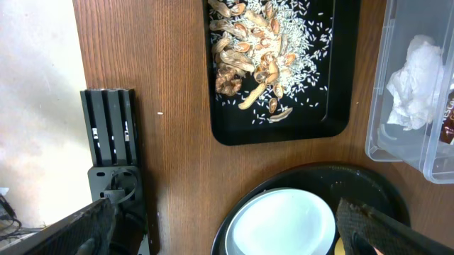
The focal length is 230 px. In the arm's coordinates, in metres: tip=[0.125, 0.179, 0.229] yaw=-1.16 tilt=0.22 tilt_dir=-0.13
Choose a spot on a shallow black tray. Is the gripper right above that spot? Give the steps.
Shallow black tray: at (335, 180)
Where the gripper would land: (207, 108)
Offset right in the image ≈ 0.208 m
Offset up in the image ≈ -0.123 m
Image right, in the arm's axes = (cos(yaw), sin(yaw)) = (cos(-1.16), sin(-1.16)) = (0.399, -0.917)
Image up, in the arm's axes = (-sin(yaw), cos(yaw)) = (0.917, 0.399)
Move = offset right * image right + offset up * image up = 0.208 * (0.399, -0.917) + (-0.123) * (0.917, 0.399) = (-0.030, -0.240) m
Goal = tip + move = (0.125, 0.179) + (-0.030, -0.240) = (0.095, -0.061) m
Length of the move = sqrt((-0.030)^2 + (-0.240)^2) = 0.242 m
Lined up (within 0.02 m)? 0.242 >= 0.02, so no
